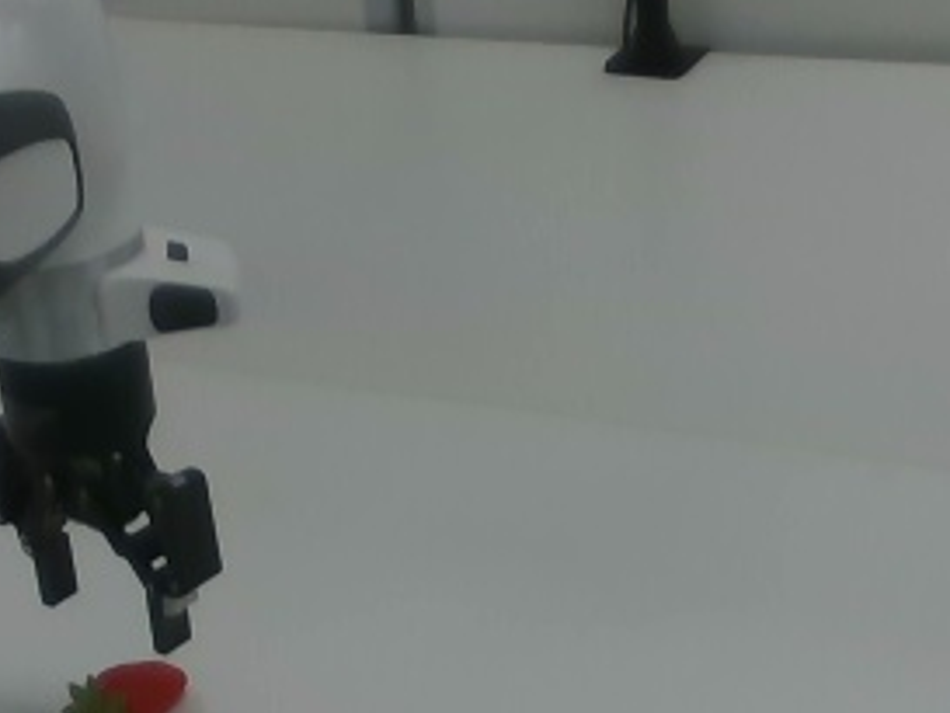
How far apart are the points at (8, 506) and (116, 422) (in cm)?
12.0
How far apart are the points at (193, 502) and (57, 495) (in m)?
0.086
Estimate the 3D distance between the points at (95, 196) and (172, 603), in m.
0.214
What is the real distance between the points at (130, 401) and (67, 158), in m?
0.146
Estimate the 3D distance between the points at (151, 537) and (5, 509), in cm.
10.1
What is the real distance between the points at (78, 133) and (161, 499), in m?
0.181
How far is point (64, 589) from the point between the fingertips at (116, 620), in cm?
4.1
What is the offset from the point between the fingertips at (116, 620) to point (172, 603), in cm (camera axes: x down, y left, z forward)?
-1.2, -3.3, -5.1
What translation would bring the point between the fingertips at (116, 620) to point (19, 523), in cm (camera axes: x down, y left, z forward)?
-5.1, 5.2, 0.8
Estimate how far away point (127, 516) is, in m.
1.050
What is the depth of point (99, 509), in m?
1.043
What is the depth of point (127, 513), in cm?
104.6
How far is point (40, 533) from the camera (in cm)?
110.2
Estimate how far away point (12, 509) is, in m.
1.113
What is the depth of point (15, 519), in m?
1.118
